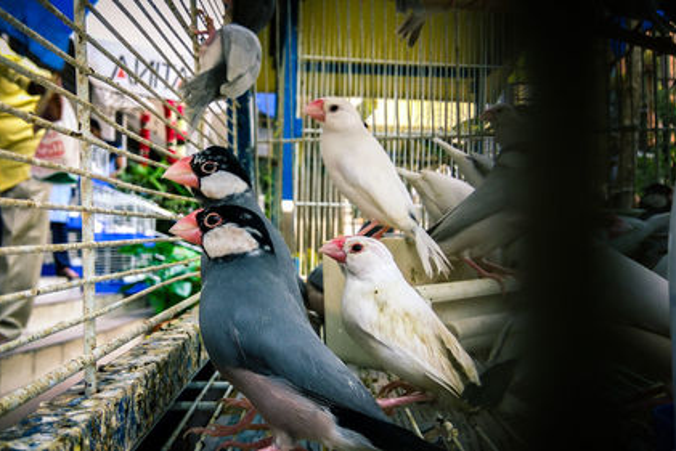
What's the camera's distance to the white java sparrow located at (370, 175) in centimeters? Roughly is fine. 29 cm
